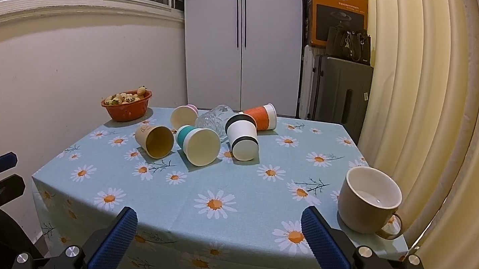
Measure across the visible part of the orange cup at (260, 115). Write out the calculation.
Actual size ≈ 6.4 cm
Edge pixels: (258, 106), (264, 130)
Size in the image = √((264 - 258)² + (130 - 106)²) = 25 px
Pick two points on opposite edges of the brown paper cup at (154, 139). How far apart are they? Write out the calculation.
Actual size ≈ 6.9 cm
Edge pixels: (154, 126), (154, 158)
Size in the image = 158 - 126 = 32 px
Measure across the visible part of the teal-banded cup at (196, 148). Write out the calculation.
Actual size ≈ 7.2 cm
Edge pixels: (194, 164), (200, 128)
Size in the image = √((200 - 194)² + (164 - 128)²) = 36 px
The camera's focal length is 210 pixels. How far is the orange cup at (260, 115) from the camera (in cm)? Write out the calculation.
Distance = focal length × actual size / size in the image = 210 × 6.4 / 25 = 53.8 cm
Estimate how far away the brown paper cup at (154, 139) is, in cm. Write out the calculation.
Distance = focal length × actual size / size in the image = 210 × 6.9 / 32 = 45.3 cm
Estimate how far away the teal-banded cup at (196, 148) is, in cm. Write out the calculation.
Distance = focal length × actual size / size in the image = 210 × 7.2 / 36 = 42.0 cm
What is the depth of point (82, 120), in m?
0.80
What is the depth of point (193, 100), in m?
1.89
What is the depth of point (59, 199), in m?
0.34
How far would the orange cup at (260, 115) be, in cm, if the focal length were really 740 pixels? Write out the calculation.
Distance = focal length × actual size / size in the image = 740 × 6.4 / 25 = 189.4 cm
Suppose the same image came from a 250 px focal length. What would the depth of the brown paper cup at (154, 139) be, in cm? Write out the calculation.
Distance = focal length × actual size / size in the image = 250 × 6.9 / 32 = 53.9 cm
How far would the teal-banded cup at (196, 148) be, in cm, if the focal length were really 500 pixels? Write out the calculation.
Distance = focal length × actual size / size in the image = 500 × 7.2 / 36 = 100.0 cm
